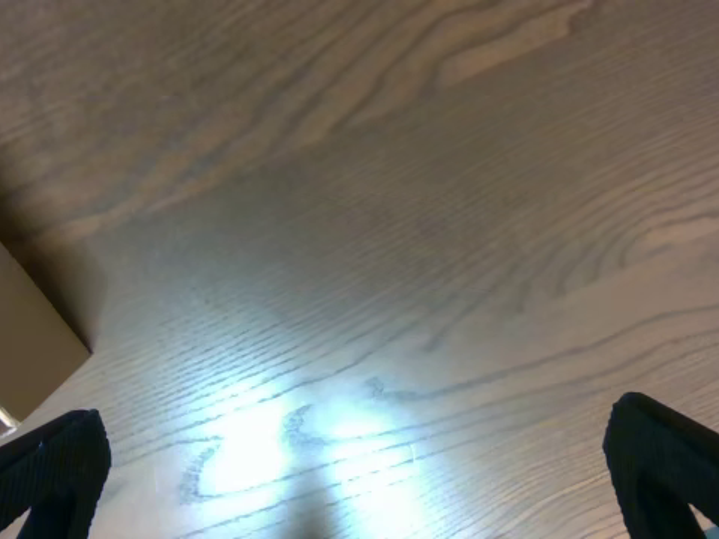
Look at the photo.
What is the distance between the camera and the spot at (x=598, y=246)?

Roughly 37.9 centimetres.

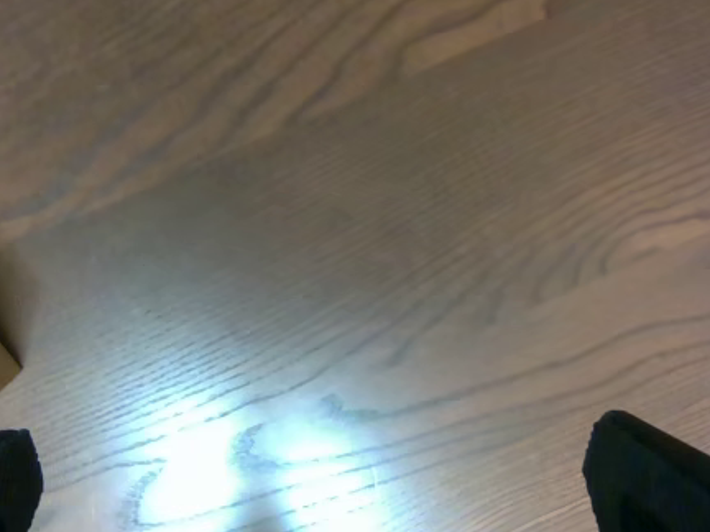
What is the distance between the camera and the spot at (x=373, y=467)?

Roughly 39.6 centimetres.

